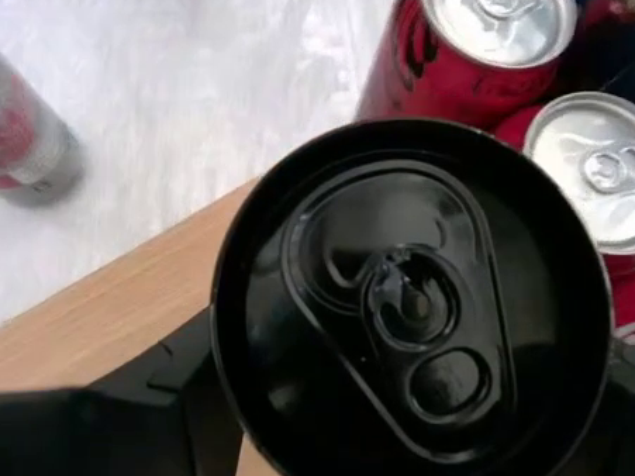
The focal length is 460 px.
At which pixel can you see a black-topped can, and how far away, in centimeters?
(409, 302), 7.2 centimeters

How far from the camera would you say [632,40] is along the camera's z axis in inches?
6.11

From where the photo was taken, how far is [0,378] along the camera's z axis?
0.719ft

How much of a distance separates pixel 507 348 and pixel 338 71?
0.292 meters

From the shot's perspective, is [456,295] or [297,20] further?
[297,20]

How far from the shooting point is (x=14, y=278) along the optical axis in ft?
0.902

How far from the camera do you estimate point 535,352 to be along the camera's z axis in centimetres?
7.2

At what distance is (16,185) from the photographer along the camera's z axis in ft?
0.823

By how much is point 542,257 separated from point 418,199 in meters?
0.023

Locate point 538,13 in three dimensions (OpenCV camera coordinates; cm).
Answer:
(7.5, -7.6, 15.1)

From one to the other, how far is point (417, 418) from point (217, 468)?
30mm

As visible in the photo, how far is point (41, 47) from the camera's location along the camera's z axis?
0.313 m

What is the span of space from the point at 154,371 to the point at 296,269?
0.085ft

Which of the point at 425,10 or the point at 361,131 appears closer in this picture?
the point at 361,131

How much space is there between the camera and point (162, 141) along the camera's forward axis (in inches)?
11.97

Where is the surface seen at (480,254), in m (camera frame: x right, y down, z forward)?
(0.027, 0.003, 0.074)

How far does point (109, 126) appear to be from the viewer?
0.995ft

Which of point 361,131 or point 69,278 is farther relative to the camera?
point 69,278
